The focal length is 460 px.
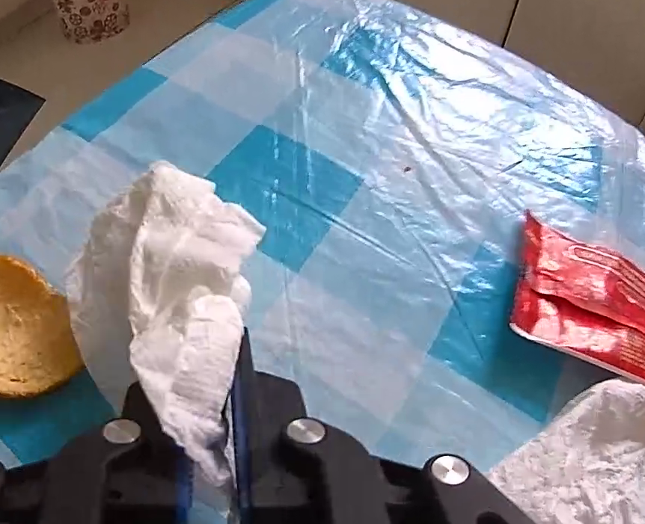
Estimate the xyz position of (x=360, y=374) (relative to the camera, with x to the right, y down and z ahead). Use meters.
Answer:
(0.013, 0.036, 0.147)

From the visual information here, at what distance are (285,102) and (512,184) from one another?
0.374ft

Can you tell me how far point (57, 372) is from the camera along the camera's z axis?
0.120 meters

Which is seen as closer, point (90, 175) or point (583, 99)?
point (90, 175)

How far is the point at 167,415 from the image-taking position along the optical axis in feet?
0.240

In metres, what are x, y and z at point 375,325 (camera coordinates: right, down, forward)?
(0.018, 0.022, 0.157)

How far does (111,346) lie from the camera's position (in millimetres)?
109

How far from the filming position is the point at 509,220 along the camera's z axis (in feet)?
0.624

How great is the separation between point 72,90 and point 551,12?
3.249 feet

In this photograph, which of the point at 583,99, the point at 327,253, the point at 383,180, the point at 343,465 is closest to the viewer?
the point at 343,465

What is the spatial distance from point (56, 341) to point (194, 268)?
0.208ft

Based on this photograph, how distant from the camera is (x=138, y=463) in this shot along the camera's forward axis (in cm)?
6.8

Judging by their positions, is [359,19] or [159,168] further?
[359,19]

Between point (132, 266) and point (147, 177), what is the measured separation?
0.033 m

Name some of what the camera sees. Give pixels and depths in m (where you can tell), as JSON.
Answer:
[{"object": "red wrapper", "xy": [618, 315]}, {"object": "table", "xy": [402, 119], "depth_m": 0.213}, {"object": "crumpled white tissue", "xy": [176, 254], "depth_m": 0.101}, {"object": "flat white paper", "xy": [610, 485]}]

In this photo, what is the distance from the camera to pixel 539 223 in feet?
0.617

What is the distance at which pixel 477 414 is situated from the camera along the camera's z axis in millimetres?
145

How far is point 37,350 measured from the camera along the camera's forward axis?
0.121 metres
